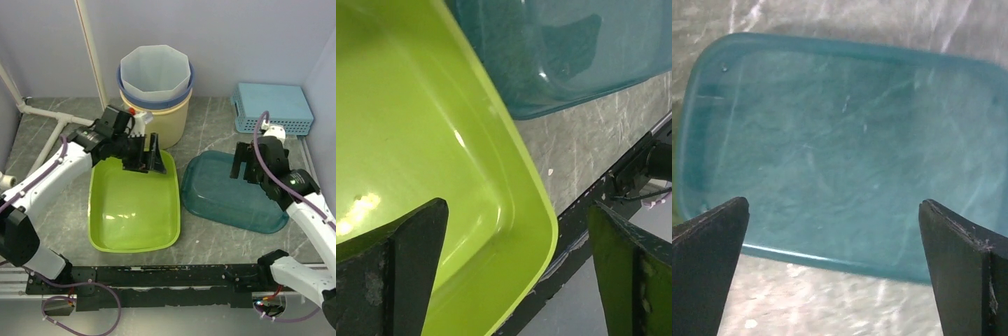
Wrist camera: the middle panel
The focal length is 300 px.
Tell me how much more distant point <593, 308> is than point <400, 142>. 9.8 inches behind.
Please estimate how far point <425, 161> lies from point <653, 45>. It comes to 11.5 inches.
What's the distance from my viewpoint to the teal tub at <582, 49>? The camera is 11.3 inches from the teal tub at <582, 49>.
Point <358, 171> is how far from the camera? Point <358, 171> sits about 11.5 inches away.
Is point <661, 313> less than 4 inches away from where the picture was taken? yes
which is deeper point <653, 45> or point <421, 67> I'd go with point <653, 45>.
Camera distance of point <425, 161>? Maybe 12.5 inches.
